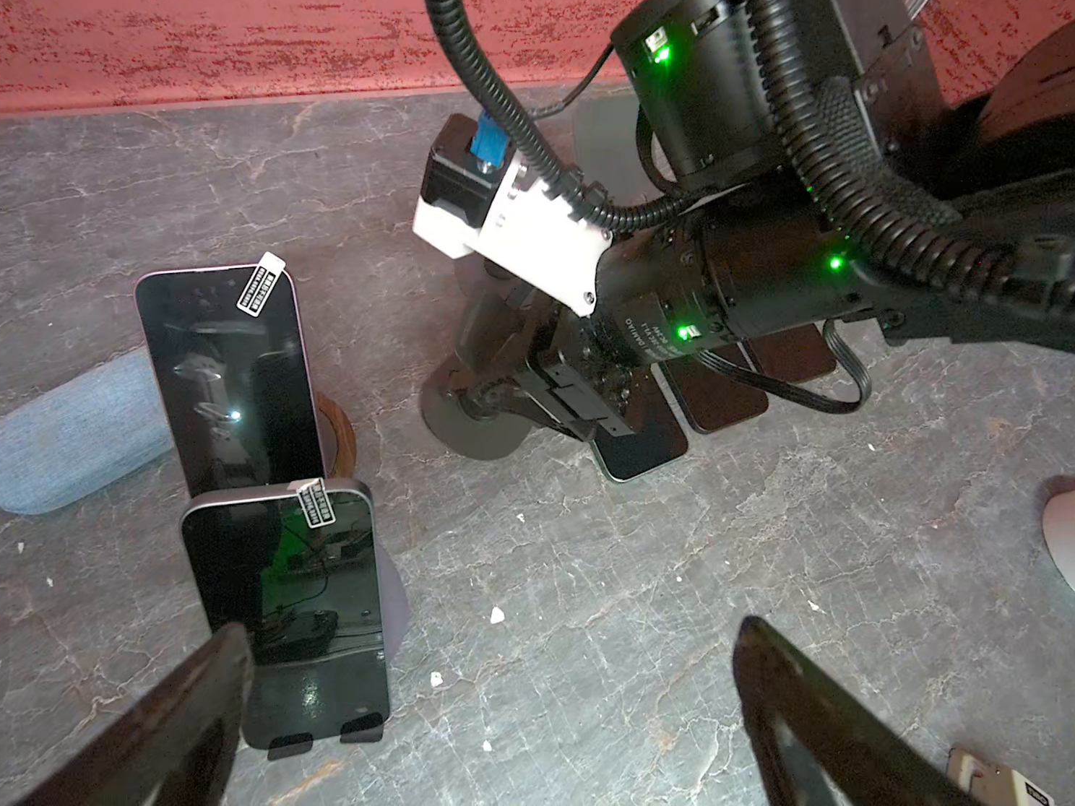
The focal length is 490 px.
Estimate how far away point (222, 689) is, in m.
0.085
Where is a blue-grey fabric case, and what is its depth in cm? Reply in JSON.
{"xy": [66, 442], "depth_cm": 29.3}
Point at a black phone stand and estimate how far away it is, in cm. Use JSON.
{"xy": [290, 745], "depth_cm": 24.5}
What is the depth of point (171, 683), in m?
0.077
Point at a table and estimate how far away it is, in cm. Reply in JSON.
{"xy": [630, 653], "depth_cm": 30.7}
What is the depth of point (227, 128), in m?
0.460
